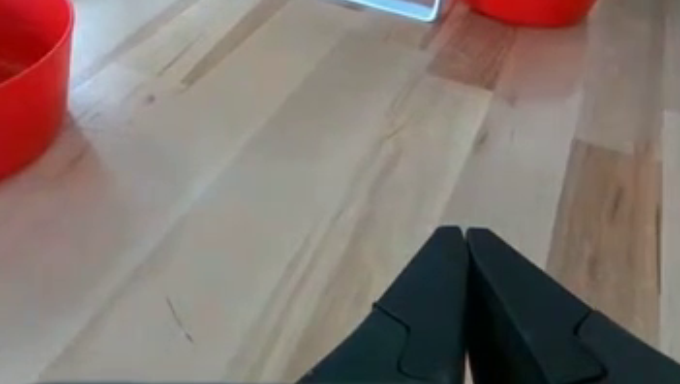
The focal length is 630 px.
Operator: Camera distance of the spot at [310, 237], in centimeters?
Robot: 23.3 centimeters.
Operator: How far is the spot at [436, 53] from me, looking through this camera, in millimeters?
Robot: Approximately 332 millimeters.
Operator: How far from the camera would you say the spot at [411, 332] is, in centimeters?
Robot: Depth: 6.8 centimeters.
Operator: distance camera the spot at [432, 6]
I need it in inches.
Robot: It's about 14.6 inches away.
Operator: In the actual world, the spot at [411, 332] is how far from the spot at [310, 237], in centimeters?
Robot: Looks like 16.6 centimeters.
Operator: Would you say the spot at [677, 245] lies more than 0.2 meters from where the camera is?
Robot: Yes.
